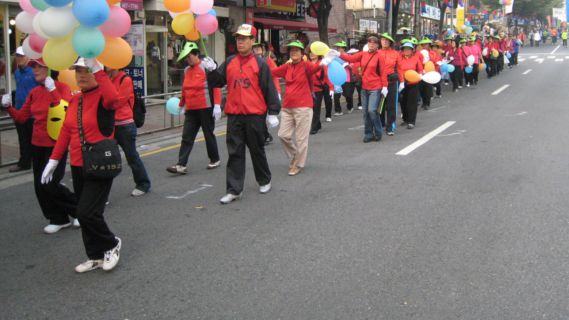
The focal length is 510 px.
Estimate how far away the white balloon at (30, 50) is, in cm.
493.4
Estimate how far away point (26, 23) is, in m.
4.78
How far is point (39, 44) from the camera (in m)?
4.70
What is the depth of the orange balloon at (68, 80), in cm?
459.0
